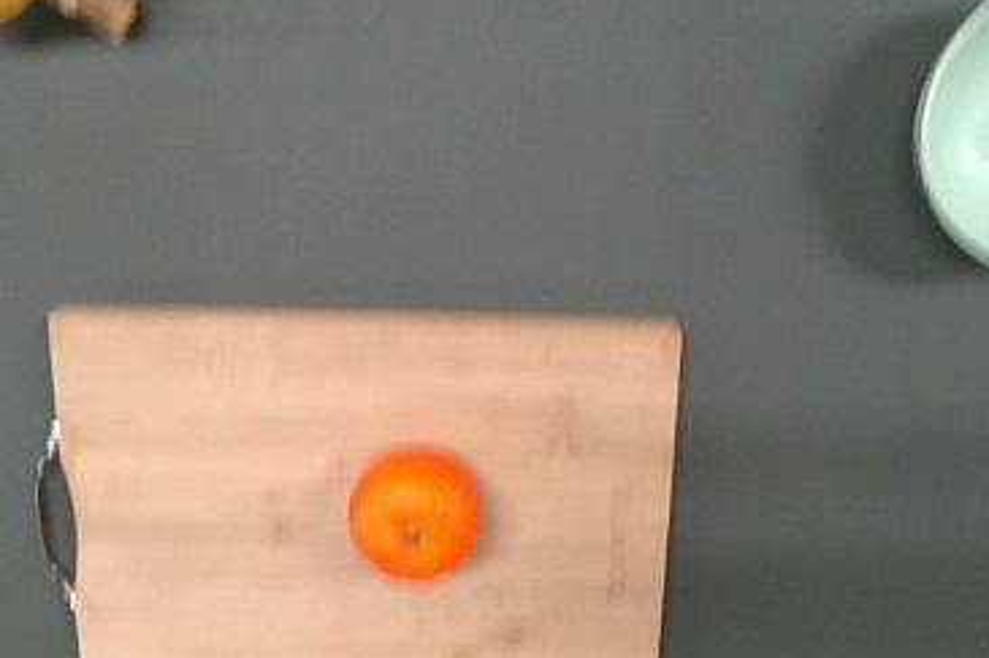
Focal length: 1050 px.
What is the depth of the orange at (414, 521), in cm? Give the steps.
Physical size ≈ 6.8 cm
Edge pixels: (414, 448), (414, 580)
Size in pixels = 580 - 448 = 132 px
Distance from the camera = focal length * physical size / size in pixels = 1050 * 6.8 / 132 = 54.1 cm
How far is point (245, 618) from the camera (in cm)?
59.2
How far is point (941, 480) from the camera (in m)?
0.575
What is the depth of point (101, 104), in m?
0.529
